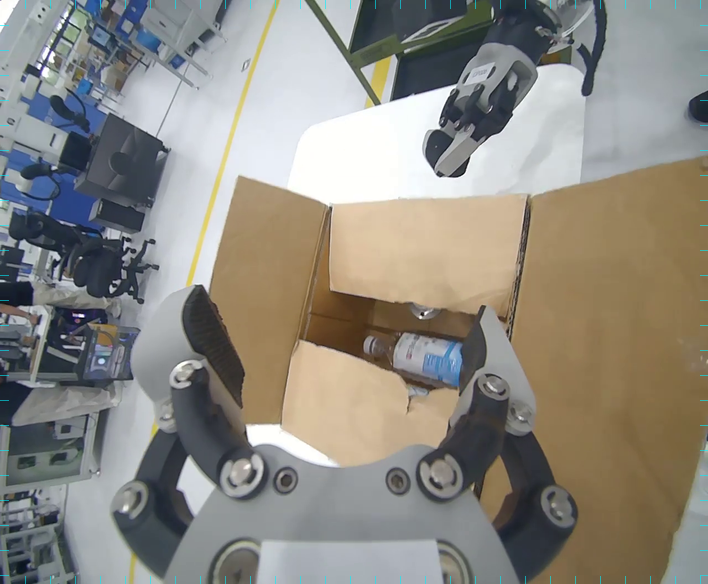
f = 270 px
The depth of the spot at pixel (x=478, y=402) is 0.08m.
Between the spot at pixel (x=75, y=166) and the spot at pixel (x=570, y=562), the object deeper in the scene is the spot at pixel (x=75, y=166).
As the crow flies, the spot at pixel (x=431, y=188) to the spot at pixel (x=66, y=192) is 4.26m.
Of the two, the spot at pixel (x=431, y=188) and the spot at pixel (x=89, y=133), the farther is the spot at pixel (x=89, y=133).
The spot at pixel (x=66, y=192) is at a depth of 2.83m.
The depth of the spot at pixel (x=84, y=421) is 2.33m.
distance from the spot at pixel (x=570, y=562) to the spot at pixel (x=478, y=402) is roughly 0.18m
